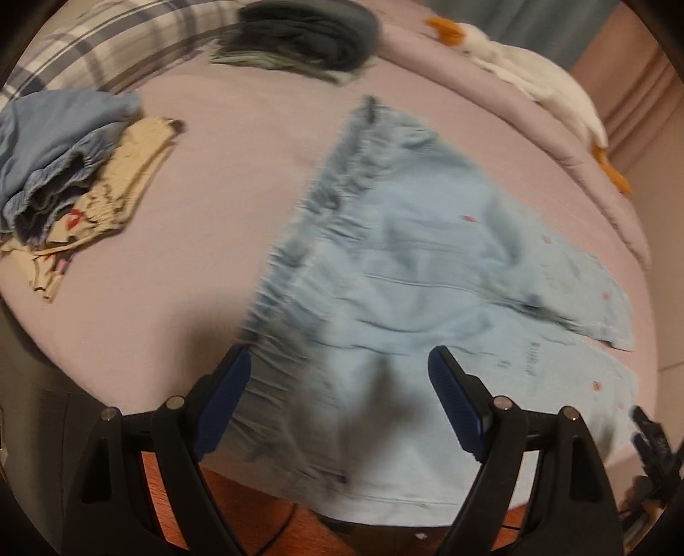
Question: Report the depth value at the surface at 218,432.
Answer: Roughly 2.8 inches.

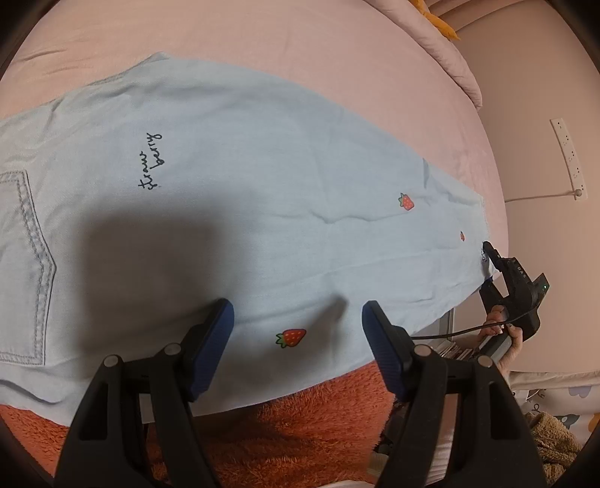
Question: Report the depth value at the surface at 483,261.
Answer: Roughly 11.4 inches.

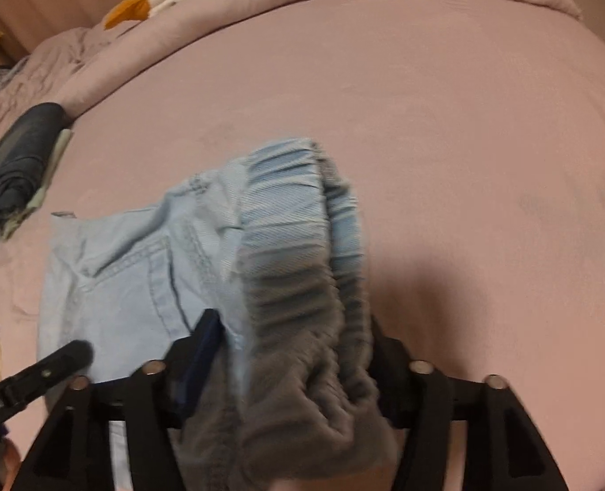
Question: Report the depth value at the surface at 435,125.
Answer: Roughly 5.8 inches.

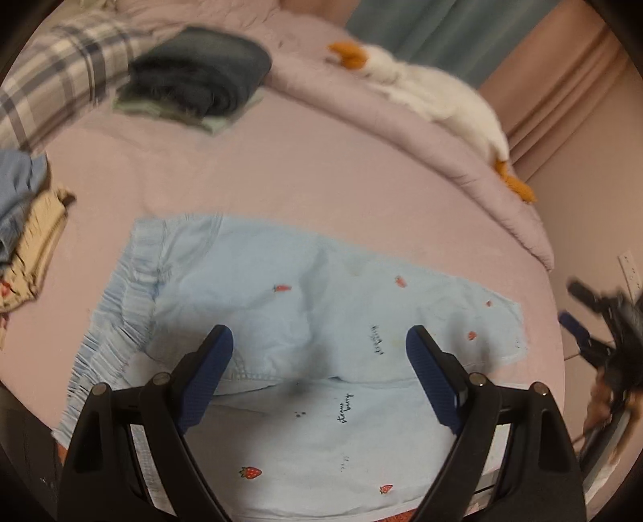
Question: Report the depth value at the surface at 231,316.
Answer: Roughly 8.1 inches.

